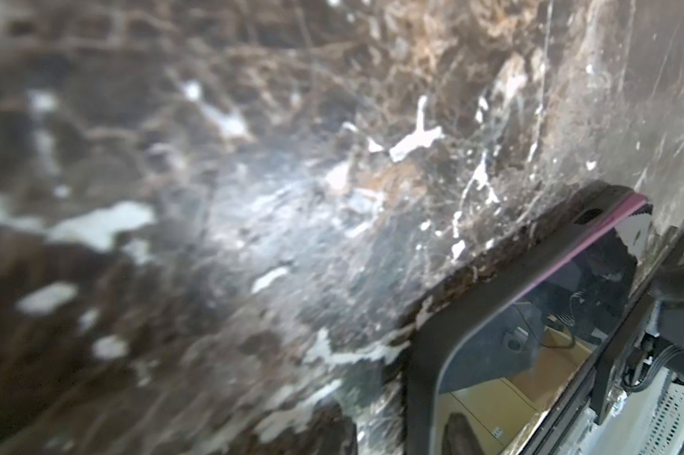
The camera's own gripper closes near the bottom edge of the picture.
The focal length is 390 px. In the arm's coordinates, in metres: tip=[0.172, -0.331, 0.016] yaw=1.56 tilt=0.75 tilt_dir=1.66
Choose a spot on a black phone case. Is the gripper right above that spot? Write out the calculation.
Black phone case: at (421, 398)
Going straight down, the gripper lands at: (366, 415)
Gap right in the picture: about 0.013 m
Gap up in the picture: about 0.001 m
Picture right, in the arm's axes = (cos(yaw), sin(yaw)) = (cos(1.56), sin(1.56)) = (0.011, 1.000)
Picture up, in the arm's axes = (-sin(yaw), cos(yaw)) = (-1.000, 0.011)
Move = gap right * picture right + gap up * picture up = 0.013 * (0.011, 1.000) + 0.001 * (-1.000, 0.011) = (-0.001, 0.013) m
New position = tip + move = (0.172, -0.331) + (-0.001, 0.013) = (0.171, -0.318) m
Length of the move = sqrt((-0.001)^2 + 0.013^2) = 0.013 m
Lined up (within 0.02 m)? 0.013 < 0.02, so yes
